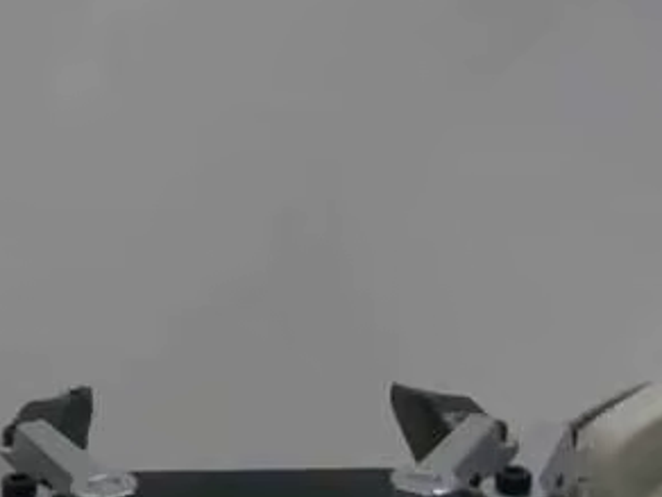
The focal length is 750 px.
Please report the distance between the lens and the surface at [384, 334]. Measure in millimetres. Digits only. 608
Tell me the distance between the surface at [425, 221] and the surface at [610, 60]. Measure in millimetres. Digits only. 198
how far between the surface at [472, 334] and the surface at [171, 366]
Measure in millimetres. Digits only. 240
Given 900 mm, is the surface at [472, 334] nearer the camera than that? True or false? True.
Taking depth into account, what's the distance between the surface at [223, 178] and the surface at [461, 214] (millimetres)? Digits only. 191
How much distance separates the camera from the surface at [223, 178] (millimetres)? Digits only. 586
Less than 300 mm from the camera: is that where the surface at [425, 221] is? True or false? False.
